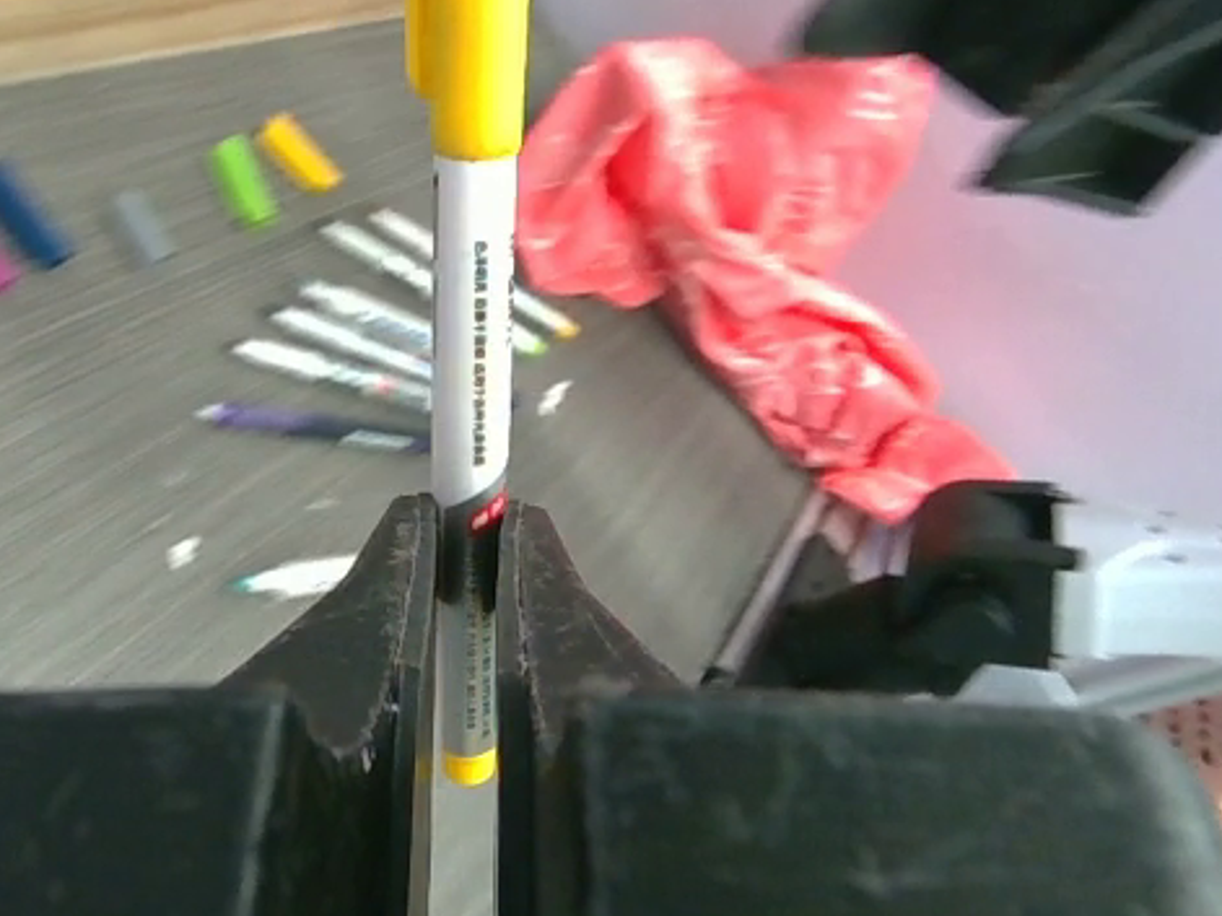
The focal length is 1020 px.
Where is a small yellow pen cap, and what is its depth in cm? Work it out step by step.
Pixel: (284, 138)
Edges: (267, 121), (333, 188)
Apparent size = sqrt((333 - 267)^2 + (188 - 121)^2) = 94 px
Real size: about 4.2 cm
Depth = focal length * real size / apparent size = 1020 * 4.2 / 94 = 45.6 cm
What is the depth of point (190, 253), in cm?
41.0
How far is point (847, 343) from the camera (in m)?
0.638
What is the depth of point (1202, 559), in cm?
42.2
